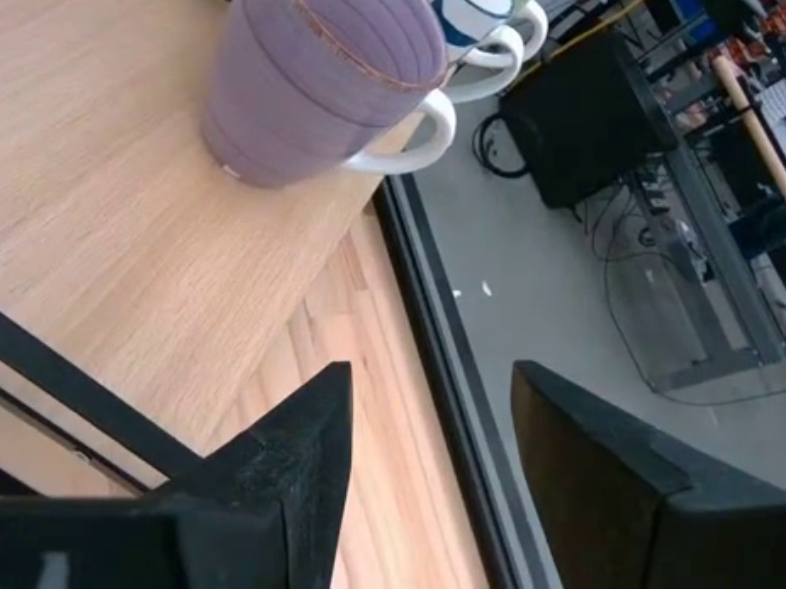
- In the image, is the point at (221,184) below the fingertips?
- no
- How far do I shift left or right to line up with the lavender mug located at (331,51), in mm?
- 31mm left
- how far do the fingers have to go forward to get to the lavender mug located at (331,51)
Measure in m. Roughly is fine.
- 0.12m
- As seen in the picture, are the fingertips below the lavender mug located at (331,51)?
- yes
